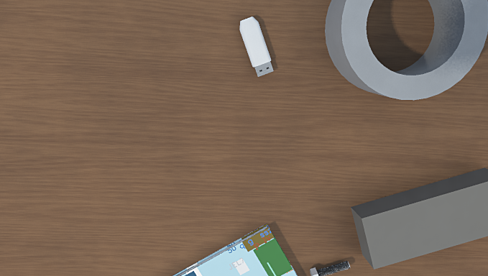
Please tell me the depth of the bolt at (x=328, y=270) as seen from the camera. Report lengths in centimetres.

~44.0 centimetres.

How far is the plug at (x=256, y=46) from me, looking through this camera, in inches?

~15.6 inches.

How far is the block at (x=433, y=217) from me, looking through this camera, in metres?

~0.416 metres.

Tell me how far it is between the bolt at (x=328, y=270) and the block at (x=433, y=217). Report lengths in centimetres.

~10.4 centimetres.

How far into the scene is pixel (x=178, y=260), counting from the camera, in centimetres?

~43.5 centimetres.

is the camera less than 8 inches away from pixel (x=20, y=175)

Nope.

